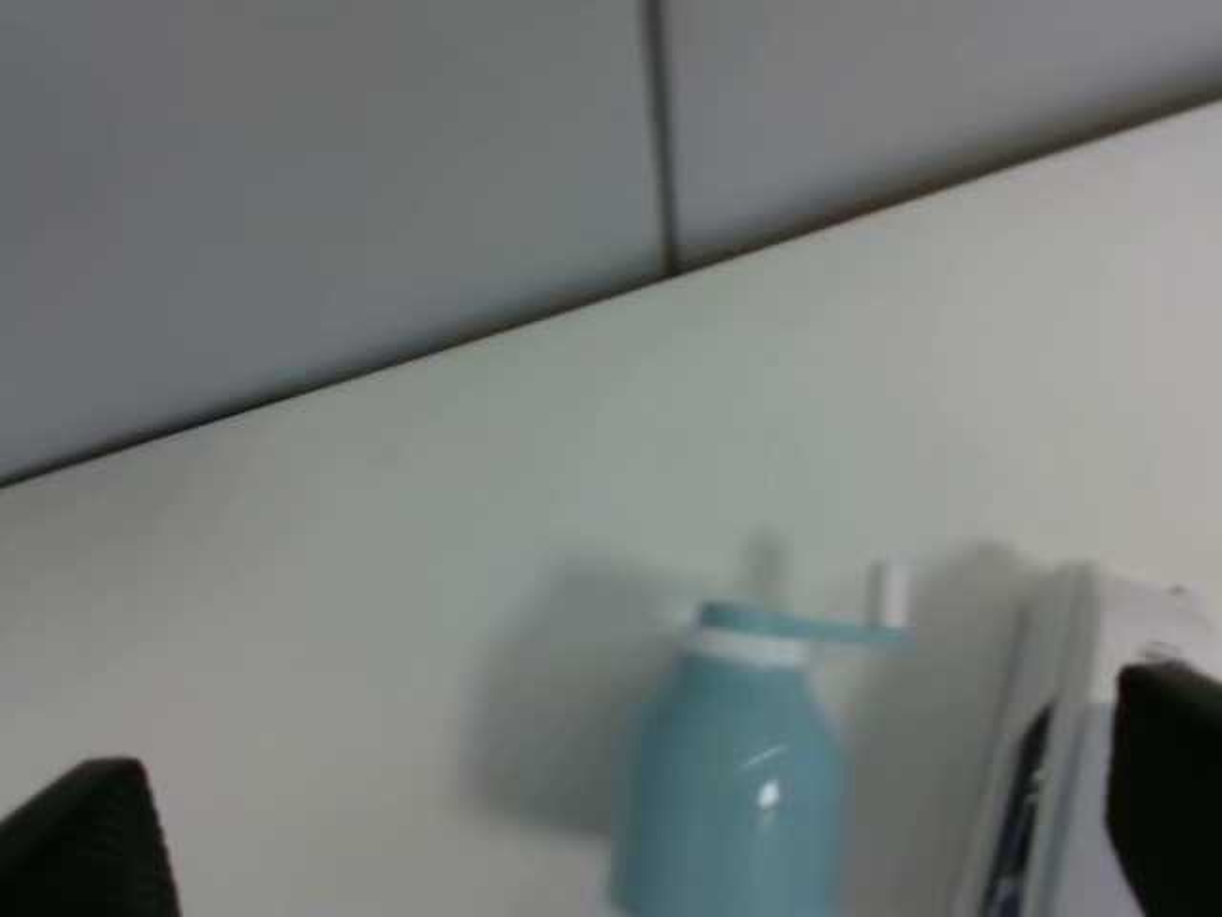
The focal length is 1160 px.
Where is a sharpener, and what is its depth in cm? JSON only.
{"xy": [736, 767], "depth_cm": 29.6}
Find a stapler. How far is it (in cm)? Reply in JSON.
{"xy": [1060, 767], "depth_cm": 31.3}
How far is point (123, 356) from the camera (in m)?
0.347
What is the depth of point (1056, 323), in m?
0.394
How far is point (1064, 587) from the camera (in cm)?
37.0
